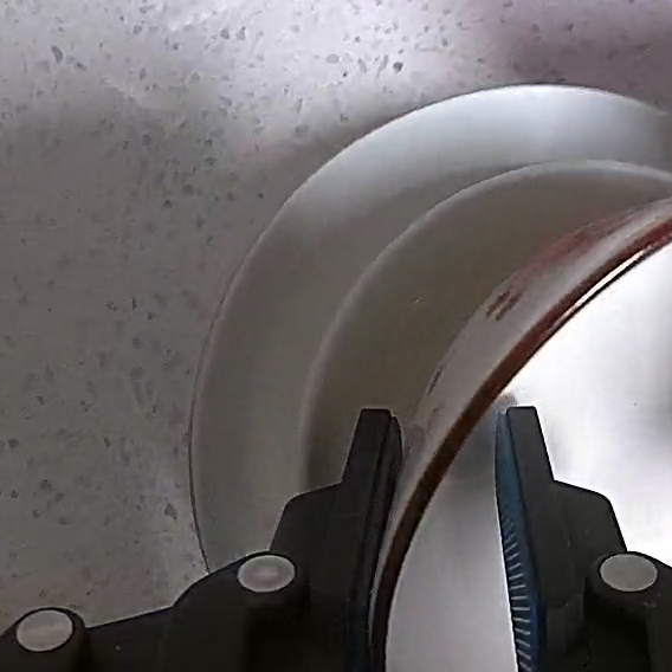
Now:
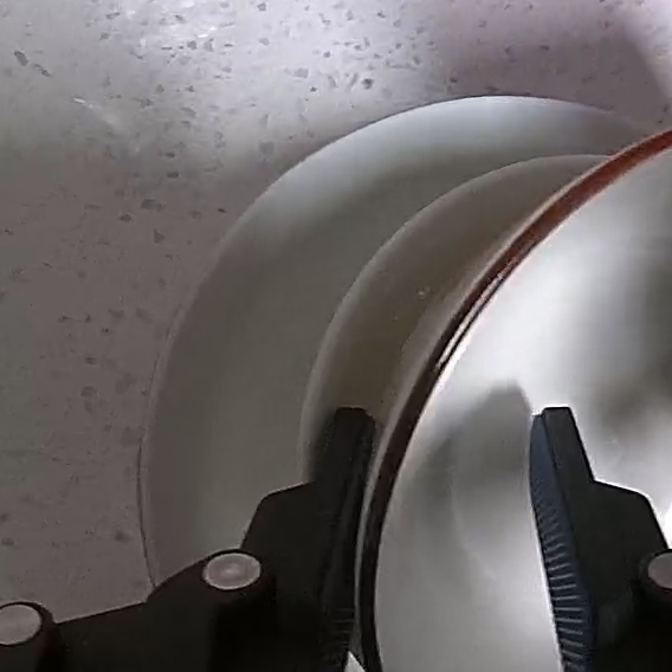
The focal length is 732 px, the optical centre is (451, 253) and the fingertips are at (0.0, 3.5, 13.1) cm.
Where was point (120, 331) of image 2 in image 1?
[165, 315]
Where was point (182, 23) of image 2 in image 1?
[214, 13]
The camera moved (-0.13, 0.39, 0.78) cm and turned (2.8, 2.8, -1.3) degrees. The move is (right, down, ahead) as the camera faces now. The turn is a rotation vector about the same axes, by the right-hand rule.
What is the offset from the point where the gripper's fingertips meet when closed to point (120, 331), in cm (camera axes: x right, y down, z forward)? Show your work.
In image 1: (165, 315)
Lens distortion: too large to triangulate
Depth by eye ≈ 19.5 cm
Right of the camera ≈ -9.6 cm
Down from the camera ≈ 2.3 cm
Offset = (right, down, depth) − fingertips = (-9.6, 2.3, 19.5) − (0.0, 3.5, 13.1) = (-9.6, -1.2, 6.4) cm
Between the fingers? no
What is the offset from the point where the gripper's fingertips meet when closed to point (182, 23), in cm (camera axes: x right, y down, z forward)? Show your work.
In image 1: (214, 13)
Lens distortion: large, but it has little effect on this depth
Corrected for the turn = (214, 13) rotated by (-2.8, -2.8, 1.3) degrees = (183, 43)
Shift in y = 43 − 23 = 20 px
Pixels from centre = 43 − 253 = -210 px
Depth = (focal length × move down − pixels from centre × move ahead) / shift = (732 × 0.39 − (-210) × 0.78) / 20 = (285.48 − (-163.8)) / 20 = 449.28 / 20 = 22.5 cm
Right of the camera ≈ -9.0 cm
Down from the camera ≈ -7.7 cm
Offset = (right, down, depth) − fingertips = (-9.0, -7.7, 22.5) − (0.0, 3.5, 13.1) = (-9.0, -11.2, 9.4) cm
Between the fingers? no
